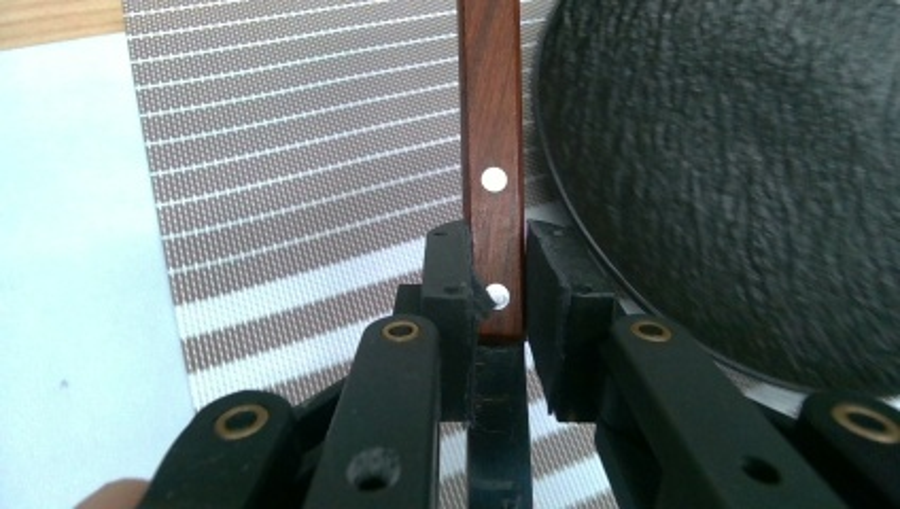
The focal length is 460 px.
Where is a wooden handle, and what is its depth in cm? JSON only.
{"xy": [489, 149], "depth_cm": 9.6}
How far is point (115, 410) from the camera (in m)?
0.140
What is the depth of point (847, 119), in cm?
20.4
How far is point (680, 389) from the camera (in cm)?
6.0
